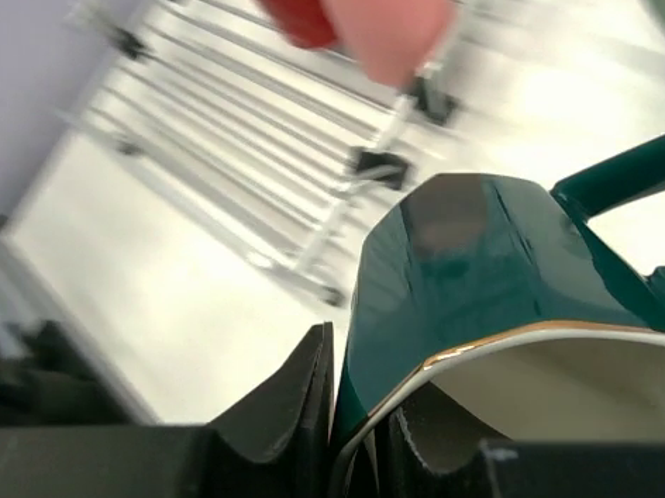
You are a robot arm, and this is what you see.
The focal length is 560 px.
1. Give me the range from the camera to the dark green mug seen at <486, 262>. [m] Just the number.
0.10
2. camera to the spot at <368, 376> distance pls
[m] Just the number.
0.10
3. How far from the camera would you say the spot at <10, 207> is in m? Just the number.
0.67
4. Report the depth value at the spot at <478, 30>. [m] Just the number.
0.43
